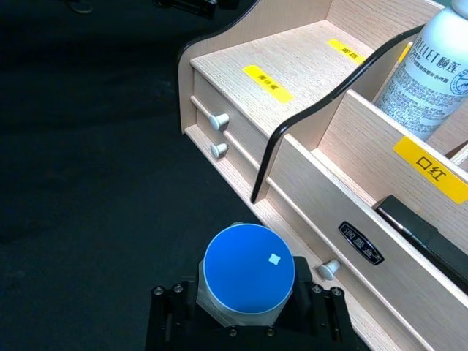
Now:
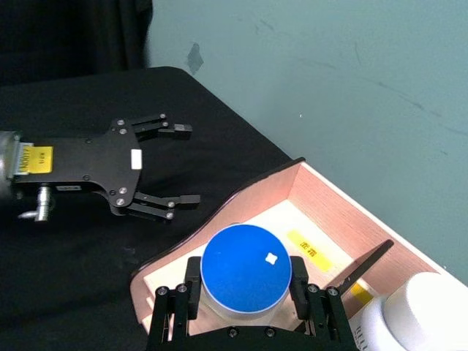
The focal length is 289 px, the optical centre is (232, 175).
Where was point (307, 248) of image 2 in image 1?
[348, 53]
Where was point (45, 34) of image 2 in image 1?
out of view
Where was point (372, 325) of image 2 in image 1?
[439, 27]
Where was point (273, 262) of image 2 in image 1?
moved
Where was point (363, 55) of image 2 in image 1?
out of view
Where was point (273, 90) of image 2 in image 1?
out of view
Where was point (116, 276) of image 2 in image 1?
[156, 100]
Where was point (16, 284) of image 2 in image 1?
[63, 101]
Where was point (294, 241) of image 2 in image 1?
[336, 48]
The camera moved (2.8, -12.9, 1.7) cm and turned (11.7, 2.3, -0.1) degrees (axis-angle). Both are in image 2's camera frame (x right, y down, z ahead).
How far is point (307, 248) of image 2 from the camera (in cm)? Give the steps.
In image 1: (348, 53)
Lens distortion: small
Corrected for the turn = (348, 53) rotated by (-11.7, -2.3, 0.1) degrees = (328, 119)
Parallax in y = 119 - 248 = -129 px
Pixels from centre = 119 - 175 = -56 px
Depth = (focal length * move down - pixels from centre * move ahead) / parallax = (289 * (-12.9) - (-56) * 1.7) / (-129) = (-3728.1 - (-95.2)) / (-129) = -3632.9 / (-129) = 28.2 cm
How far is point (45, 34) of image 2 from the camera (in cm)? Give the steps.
In image 1: out of view, so can't triangulate
Depth ≈ 73.0 cm
